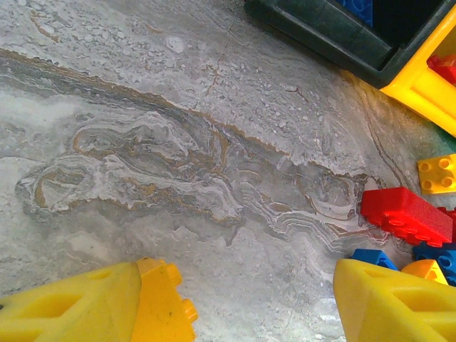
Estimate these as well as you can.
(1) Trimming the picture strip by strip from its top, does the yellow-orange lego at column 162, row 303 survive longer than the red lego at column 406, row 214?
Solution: yes
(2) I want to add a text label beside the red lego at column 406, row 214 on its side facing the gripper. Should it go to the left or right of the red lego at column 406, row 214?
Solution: left
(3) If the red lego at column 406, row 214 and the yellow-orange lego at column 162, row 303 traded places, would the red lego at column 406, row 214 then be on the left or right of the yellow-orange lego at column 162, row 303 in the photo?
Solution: left
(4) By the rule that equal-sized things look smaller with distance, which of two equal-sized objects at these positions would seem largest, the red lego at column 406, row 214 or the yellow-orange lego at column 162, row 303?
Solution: the yellow-orange lego
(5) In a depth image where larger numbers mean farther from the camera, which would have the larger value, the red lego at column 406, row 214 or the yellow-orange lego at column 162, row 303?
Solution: the red lego
